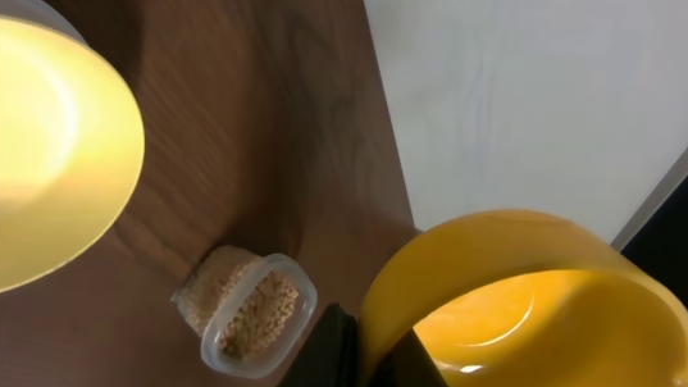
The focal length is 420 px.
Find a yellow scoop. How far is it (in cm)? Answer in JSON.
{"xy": [548, 326], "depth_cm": 11.6}
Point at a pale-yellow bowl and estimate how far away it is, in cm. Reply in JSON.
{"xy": [45, 115], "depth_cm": 20.6}
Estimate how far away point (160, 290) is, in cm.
38.5
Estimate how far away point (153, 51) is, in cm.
28.7
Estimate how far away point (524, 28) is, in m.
0.382
